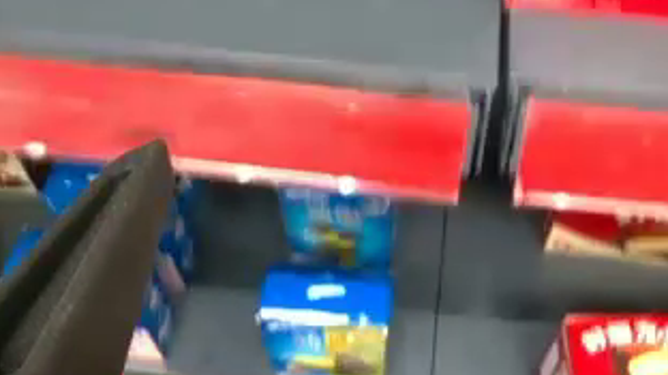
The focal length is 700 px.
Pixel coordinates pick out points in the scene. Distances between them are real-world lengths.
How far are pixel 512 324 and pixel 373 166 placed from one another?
1.332 feet

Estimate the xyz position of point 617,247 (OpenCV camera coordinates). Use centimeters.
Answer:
(26.6, 5.6, 63.3)

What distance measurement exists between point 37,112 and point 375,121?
136mm

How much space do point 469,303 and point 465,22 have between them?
41.6cm

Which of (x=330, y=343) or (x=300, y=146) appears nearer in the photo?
(x=300, y=146)

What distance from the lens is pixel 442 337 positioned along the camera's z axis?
2.056ft

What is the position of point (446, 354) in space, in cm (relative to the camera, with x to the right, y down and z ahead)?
(10.1, 14.9, 61.8)

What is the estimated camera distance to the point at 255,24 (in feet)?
0.920

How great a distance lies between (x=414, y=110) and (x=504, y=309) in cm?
42.3

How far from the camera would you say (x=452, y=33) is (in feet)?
0.884

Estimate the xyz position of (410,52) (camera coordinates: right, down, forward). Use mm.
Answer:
(29, -51, 265)

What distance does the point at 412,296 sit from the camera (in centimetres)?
65.1

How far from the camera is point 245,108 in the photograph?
270 millimetres

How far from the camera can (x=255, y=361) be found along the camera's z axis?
61.9 cm

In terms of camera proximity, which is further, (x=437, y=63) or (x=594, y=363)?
(x=594, y=363)

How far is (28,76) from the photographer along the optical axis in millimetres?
280

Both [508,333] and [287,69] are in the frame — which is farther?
[508,333]

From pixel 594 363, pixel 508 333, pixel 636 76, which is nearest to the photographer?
pixel 636 76

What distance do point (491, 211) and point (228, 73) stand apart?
467mm

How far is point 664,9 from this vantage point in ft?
0.840

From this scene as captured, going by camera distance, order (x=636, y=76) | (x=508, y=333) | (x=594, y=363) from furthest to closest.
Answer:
1. (x=508, y=333)
2. (x=594, y=363)
3. (x=636, y=76)

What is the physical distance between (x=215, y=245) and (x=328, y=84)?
1.471ft

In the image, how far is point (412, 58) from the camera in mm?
263
